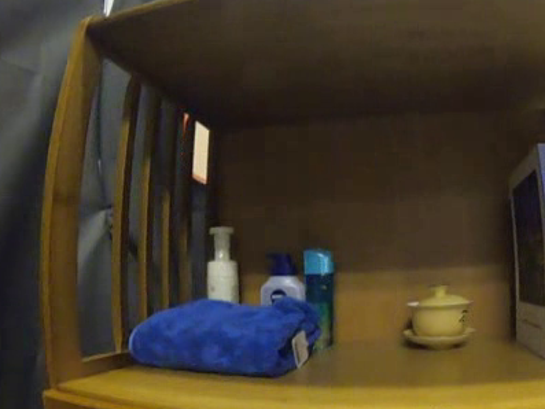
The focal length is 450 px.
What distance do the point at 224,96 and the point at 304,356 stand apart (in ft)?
1.297

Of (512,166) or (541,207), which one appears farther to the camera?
(512,166)

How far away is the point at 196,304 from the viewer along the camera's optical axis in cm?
52.3

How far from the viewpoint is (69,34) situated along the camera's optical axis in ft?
3.360

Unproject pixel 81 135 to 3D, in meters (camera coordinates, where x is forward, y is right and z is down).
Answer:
(0.401, -0.183, -0.079)

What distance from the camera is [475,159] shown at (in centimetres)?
61.2

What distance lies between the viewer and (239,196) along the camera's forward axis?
2.329 ft

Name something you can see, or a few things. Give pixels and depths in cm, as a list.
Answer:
- wooden cabinet [391, 312]: 59.9 cm

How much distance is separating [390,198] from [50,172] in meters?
0.459

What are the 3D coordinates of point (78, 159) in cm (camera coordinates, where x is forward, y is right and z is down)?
(39.4, -18.2, -5.1)

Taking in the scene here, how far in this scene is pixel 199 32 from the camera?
0.432m

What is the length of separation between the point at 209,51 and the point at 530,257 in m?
0.446

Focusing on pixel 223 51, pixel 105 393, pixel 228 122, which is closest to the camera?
pixel 105 393

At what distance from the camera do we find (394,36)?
0.432m

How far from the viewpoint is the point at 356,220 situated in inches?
25.45

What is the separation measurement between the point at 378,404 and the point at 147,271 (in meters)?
0.312

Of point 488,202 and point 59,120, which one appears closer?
point 59,120

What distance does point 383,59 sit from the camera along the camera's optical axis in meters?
0.485
